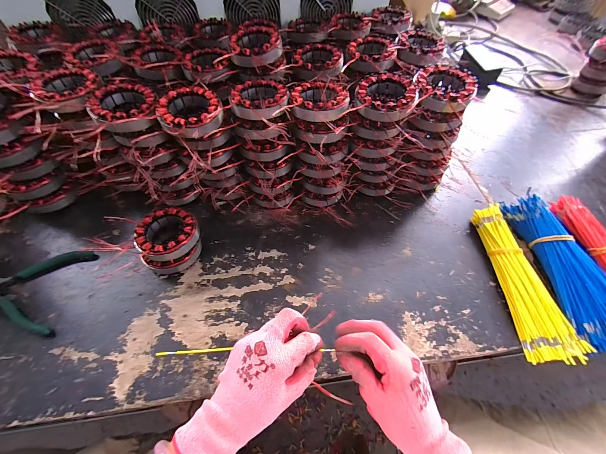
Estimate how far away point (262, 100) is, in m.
0.373
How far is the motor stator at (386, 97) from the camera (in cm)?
38.5
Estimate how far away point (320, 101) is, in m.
0.373
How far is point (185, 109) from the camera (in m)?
0.356
